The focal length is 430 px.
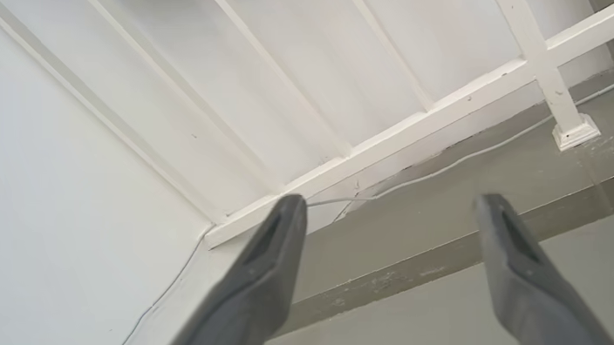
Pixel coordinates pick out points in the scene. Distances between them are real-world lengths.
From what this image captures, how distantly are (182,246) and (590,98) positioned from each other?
0.924 m

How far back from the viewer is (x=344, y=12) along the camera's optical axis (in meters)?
0.909

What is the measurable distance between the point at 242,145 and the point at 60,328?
0.559 metres

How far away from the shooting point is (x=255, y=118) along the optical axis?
3.511 feet

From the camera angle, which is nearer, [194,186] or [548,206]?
[548,206]

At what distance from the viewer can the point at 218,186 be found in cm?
104.8

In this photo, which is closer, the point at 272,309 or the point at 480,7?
the point at 272,309

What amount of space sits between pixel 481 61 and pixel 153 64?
0.652 m

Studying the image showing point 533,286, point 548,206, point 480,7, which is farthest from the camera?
point 480,7

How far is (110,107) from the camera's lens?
3.084 feet

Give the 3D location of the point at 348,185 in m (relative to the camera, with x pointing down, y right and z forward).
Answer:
(0.032, 0.102, 1.036)

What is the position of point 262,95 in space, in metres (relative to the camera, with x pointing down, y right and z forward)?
(-0.185, -0.102, 1.066)

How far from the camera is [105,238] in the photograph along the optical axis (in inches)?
39.16

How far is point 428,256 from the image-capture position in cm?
74.3

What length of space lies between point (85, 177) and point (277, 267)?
985 millimetres

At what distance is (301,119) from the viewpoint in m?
1.095

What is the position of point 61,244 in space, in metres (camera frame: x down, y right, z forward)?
(0.150, -0.503, 0.970)

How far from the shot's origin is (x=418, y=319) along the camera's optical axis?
72.8 cm

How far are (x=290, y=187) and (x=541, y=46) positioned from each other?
546 mm

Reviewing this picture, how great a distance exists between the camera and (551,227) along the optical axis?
25.06 inches

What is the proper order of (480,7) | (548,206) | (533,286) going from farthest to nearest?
(480,7)
(548,206)
(533,286)

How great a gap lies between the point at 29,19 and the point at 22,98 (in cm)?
15.0

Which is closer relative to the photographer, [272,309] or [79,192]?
[272,309]
